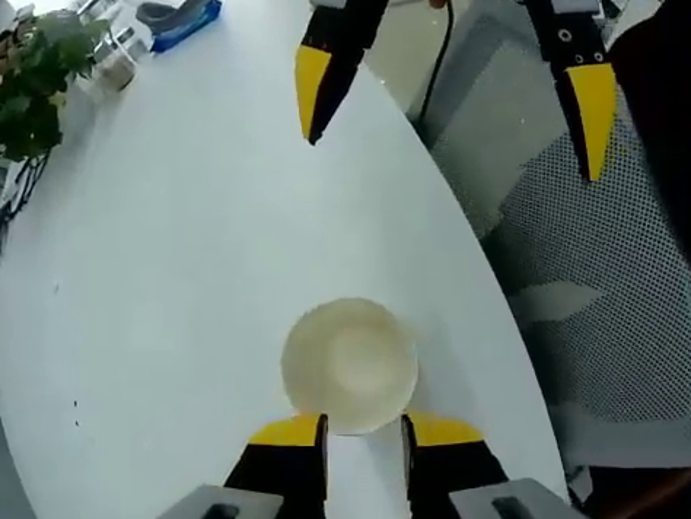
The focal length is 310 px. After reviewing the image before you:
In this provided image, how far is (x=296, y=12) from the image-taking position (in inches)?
16.53

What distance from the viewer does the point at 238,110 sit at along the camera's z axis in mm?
364

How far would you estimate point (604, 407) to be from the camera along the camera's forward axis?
189mm

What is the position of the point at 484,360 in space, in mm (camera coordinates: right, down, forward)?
(126, 92, 250)

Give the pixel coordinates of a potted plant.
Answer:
(22, 79)

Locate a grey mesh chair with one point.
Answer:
(601,286)

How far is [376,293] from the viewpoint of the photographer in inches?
10.99

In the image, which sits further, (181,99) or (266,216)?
(181,99)

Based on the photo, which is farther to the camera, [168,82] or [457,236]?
[168,82]

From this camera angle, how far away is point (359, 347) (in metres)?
0.17

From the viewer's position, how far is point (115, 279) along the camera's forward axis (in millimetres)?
330

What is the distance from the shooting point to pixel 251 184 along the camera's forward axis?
0.33 meters

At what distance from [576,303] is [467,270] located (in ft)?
0.39

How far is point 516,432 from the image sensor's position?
0.23m

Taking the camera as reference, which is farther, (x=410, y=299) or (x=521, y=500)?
(x=410, y=299)

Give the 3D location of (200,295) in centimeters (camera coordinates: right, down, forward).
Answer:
(-15.6, 3.7, 30.4)

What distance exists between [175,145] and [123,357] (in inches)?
11.58

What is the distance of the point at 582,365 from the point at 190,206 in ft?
1.53

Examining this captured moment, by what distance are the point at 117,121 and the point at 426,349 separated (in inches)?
25.04
